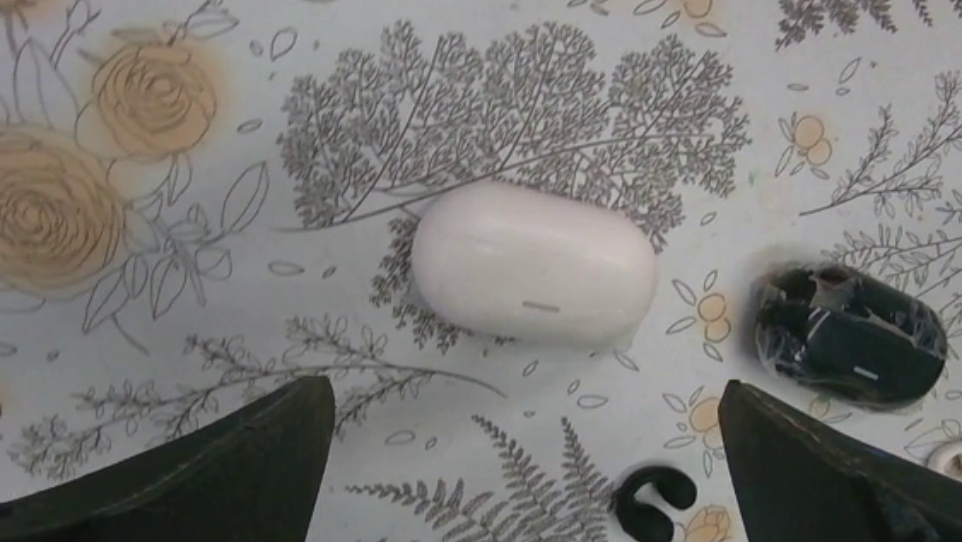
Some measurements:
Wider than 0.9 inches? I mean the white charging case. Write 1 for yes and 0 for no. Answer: 1
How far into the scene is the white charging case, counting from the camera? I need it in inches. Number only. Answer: 6.6
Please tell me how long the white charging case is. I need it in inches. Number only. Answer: 2.6
